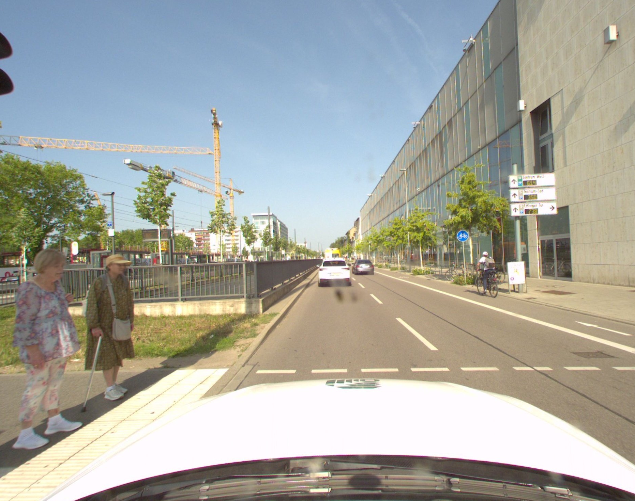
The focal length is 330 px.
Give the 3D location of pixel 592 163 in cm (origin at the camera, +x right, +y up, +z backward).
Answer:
(1171, 367, -1298)

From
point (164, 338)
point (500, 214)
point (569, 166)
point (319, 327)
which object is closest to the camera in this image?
point (164, 338)

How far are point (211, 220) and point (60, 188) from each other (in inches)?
1659

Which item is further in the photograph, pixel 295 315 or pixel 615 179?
pixel 615 179

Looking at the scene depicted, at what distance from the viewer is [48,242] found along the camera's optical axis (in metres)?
52.4

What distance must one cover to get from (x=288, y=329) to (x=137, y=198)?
1441 centimetres

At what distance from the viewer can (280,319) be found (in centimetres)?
861

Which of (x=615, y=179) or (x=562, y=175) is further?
(x=562, y=175)

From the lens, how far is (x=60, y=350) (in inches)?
124

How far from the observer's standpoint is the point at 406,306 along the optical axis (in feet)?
35.2

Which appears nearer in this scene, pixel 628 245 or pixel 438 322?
pixel 438 322

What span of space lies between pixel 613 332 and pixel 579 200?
9982 millimetres

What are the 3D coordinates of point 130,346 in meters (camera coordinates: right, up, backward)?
(-2.20, -1.14, -4.18)

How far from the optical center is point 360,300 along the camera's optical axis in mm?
12873

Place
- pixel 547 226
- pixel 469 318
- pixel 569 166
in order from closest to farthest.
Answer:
pixel 469 318 → pixel 569 166 → pixel 547 226

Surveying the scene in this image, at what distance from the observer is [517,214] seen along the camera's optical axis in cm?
1241

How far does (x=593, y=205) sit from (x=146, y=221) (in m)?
21.3

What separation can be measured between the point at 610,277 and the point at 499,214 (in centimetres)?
541

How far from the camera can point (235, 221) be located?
2869 cm

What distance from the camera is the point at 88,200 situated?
59011 millimetres

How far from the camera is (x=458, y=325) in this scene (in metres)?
7.50

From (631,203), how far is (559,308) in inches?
233

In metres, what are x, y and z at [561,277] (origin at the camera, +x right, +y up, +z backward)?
(14.42, -1.60, -18.18)
